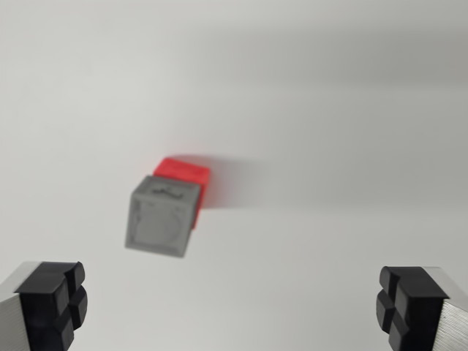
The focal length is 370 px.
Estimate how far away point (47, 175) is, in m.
0.431
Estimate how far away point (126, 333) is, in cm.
49.9
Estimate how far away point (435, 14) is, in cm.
37.0
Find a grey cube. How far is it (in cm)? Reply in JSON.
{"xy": [163, 202], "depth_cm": 32.7}
